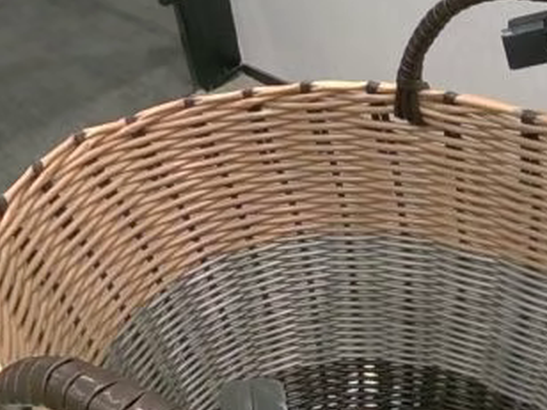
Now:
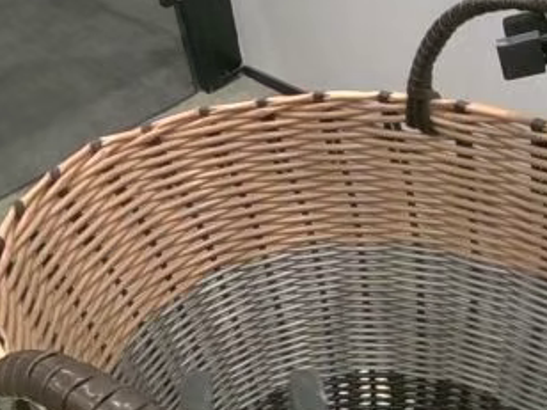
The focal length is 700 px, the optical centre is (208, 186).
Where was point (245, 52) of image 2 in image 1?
[244, 50]
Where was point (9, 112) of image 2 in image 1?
[8, 111]
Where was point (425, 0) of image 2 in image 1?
out of view
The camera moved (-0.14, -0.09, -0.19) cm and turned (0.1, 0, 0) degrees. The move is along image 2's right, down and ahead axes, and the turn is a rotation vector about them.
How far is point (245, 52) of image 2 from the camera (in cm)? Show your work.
In image 1: (244, 50)
Lens distortion: small
Corrected for the turn = (244, 50) rotated by (-0.1, 0, 0) degrees = (244, 51)
Shift in x = 244 − 245 = -1 px, too small to triangulate
Depth by eye ≈ 216.3 cm
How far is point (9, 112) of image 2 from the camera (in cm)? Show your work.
In image 1: (8, 111)
Lens distortion: small
Corrected for the turn = (8, 111) rotated by (-0.1, 0, 0) degrees = (8, 112)
Shift in x = 8 − 9 = -1 px, too small to triangulate
Depth by eye ≈ 194.0 cm
